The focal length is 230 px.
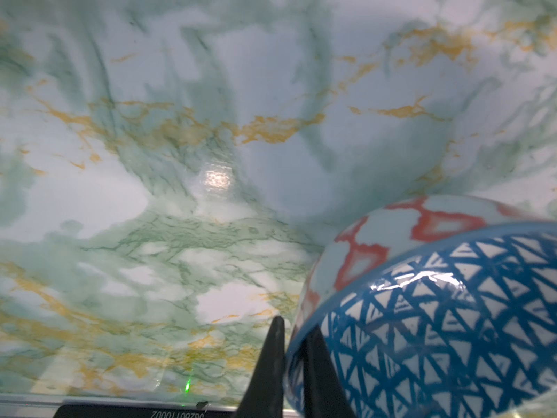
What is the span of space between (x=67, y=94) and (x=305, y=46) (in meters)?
0.09

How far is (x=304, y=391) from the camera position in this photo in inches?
2.90

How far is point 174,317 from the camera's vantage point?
0.16 metres

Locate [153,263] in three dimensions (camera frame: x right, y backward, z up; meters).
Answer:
(-0.069, -0.136, -0.028)

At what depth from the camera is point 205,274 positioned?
0.461ft

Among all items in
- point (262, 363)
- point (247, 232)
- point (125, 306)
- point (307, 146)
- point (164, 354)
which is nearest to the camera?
point (262, 363)

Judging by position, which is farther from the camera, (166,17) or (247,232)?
(247,232)

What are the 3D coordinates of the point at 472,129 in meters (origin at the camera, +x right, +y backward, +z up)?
(0.086, -0.098, 0.033)

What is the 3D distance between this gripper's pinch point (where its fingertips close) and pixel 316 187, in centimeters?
5.9

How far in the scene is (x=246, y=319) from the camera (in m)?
0.16

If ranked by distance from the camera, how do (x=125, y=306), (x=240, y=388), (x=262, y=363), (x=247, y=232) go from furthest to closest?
(x=240, y=388) → (x=125, y=306) → (x=247, y=232) → (x=262, y=363)

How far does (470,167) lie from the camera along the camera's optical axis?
10.8 cm

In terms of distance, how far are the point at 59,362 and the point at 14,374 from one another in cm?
4.1

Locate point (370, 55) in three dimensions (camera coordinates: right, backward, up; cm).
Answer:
(3.5, -8.4, 5.4)

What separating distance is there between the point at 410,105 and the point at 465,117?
27 millimetres

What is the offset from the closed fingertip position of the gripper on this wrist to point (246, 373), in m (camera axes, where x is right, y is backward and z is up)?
(-0.030, -0.103, -0.081)

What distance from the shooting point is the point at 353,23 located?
0.260 feet

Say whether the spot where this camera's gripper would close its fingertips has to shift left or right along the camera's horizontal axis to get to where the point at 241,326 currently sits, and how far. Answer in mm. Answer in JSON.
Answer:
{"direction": "left", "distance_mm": 30}

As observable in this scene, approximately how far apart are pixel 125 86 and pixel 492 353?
20.3cm

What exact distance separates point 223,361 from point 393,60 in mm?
213

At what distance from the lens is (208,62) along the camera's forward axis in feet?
0.28

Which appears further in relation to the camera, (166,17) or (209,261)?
(209,261)

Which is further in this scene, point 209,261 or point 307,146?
point 209,261

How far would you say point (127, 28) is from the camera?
8.1 cm

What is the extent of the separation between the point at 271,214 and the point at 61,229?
4.15 inches

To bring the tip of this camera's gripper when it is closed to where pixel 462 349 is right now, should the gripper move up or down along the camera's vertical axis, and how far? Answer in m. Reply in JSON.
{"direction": "down", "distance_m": 0.025}

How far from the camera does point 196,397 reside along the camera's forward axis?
0.22 m
